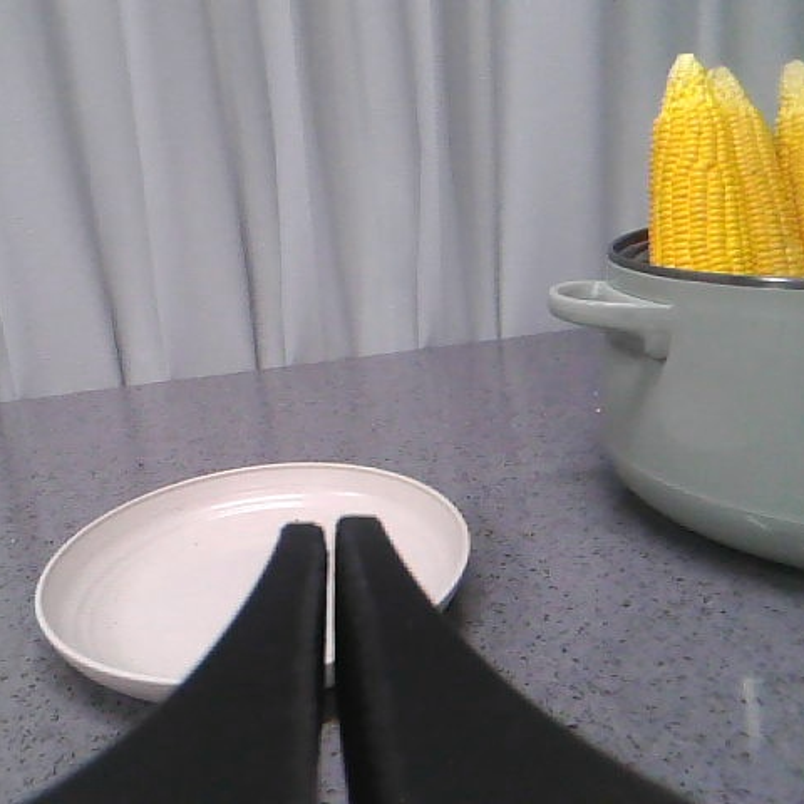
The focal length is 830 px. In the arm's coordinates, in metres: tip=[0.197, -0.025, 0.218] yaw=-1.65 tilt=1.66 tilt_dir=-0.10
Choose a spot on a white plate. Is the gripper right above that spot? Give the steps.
White plate: at (138, 595)
Spot straight below the gripper: below the image
Offset right in the image ≈ -0.100 m
Offset up in the image ≈ 0.243 m
Image right, in the arm's axes = (cos(yaw), sin(yaw)) = (cos(-1.65), sin(-1.65)) = (-0.079, -0.997)
Image up, in the arm's axes = (-sin(yaw), cos(yaw)) = (0.997, -0.079)
Move = offset right × image right + offset up × image up = -0.100 × (-0.079, -0.997) + 0.243 × (0.997, -0.079) = (0.250, 0.081) m
New position = tip + move = (0.197, -0.025) + (0.250, 0.081) = (0.447, 0.056) m
Length of the move = √(0.250² + 0.081²) = 0.263 m
Lined up (within 0.02 m)? 0.263 ≥ 0.02, so no
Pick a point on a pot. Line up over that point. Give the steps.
Pot: at (741, 381)
Spot straight below the gripper: below the image
Offset right in the image ≈ 0.169 m
Offset up in the image ≈ 0.215 m
Image right, in the arm's axes = (cos(yaw), sin(yaw)) = (cos(-1.65), sin(-1.65)) = (-0.079, -0.997)
Image up, in the arm's axes = (-sin(yaw), cos(yaw)) = (0.997, -0.079)
Move = offset right × image right + offset up × image up = 0.169 × (-0.079, -0.997) + 0.215 × (0.997, -0.079) = (0.201, -0.185) m
New position = tip + move = (0.197, -0.025) + (0.201, -0.185) = (0.398, -0.210) m
Length of the move = √(0.201² + (-0.185)²) = 0.273 m
Lined up before moving (within 0.02 m)? 0.273 ≥ 0.02, so no
